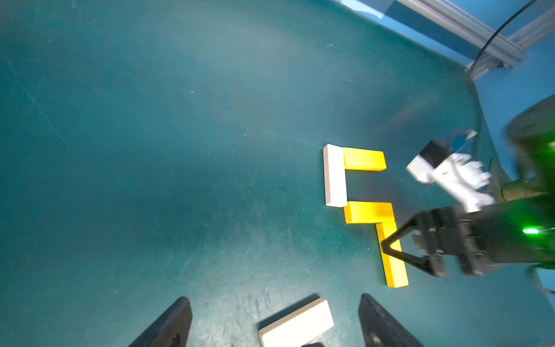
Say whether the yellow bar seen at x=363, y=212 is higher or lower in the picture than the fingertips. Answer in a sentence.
In the picture, the yellow bar seen at x=363, y=212 appears higher than the fingertips.

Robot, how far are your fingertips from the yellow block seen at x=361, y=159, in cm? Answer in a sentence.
I estimate 26.1cm.

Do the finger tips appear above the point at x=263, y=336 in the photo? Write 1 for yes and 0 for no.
1.

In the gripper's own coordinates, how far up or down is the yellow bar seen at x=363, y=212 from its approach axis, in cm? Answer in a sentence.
It's 8.1cm down.

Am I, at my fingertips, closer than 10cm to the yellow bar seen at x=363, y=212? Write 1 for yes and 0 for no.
0

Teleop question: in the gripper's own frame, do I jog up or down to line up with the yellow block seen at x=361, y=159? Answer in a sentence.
It's down in the gripper's frame.

